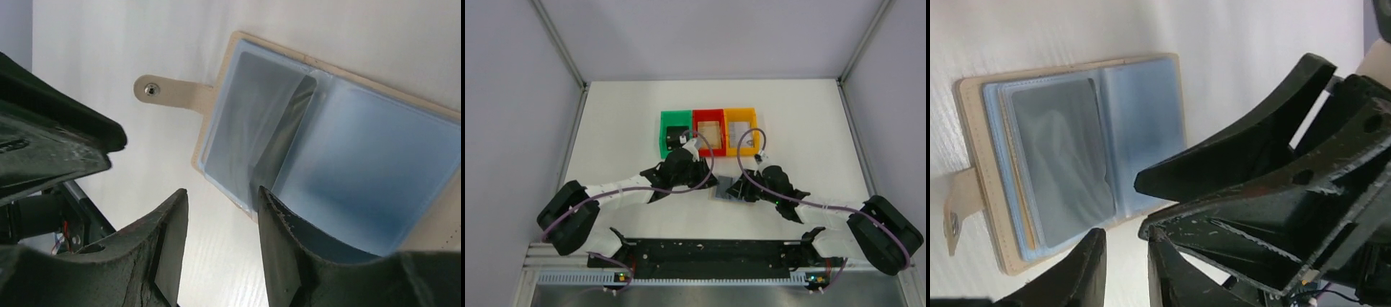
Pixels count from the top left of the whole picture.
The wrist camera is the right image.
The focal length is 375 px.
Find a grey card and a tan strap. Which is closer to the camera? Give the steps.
Grey card: at (1056, 162), depth ≈ 20.9 cm
Tan strap: at (955, 209), depth ≈ 17.9 cm
Comparison: 17.9 < 20.9
Closer: tan strap
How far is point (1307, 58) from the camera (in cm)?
20.4
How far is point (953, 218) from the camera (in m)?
0.179
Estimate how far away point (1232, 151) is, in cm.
21.3
